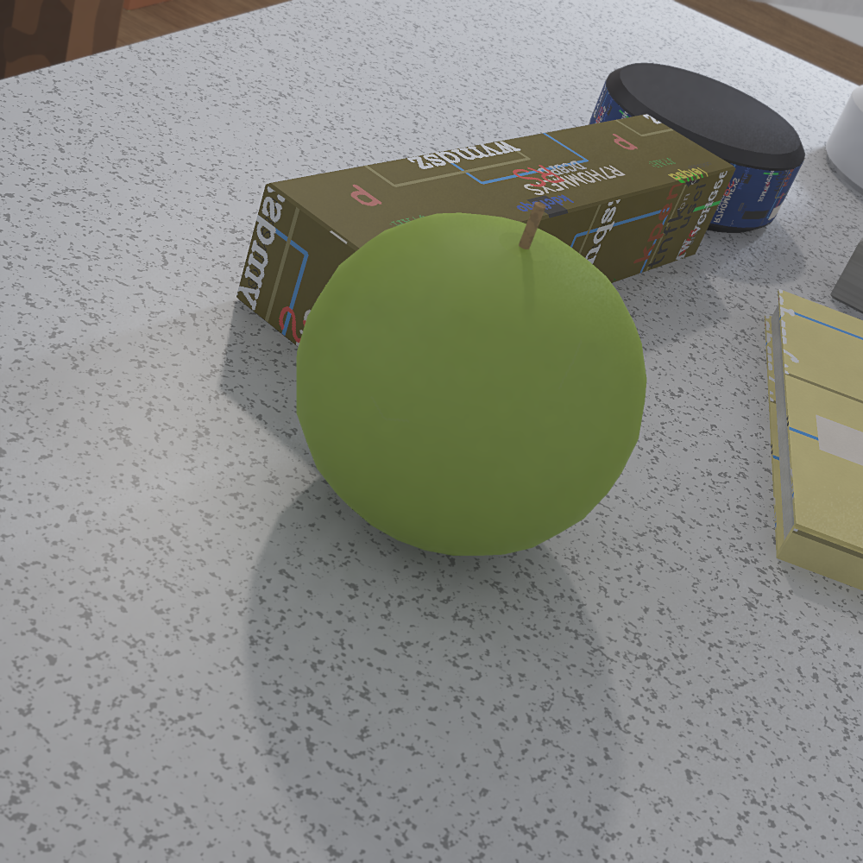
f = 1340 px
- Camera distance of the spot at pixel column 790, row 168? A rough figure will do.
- about 518mm
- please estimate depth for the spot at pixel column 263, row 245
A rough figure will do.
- about 364mm
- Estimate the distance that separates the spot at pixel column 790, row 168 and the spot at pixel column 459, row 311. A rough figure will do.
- about 292mm
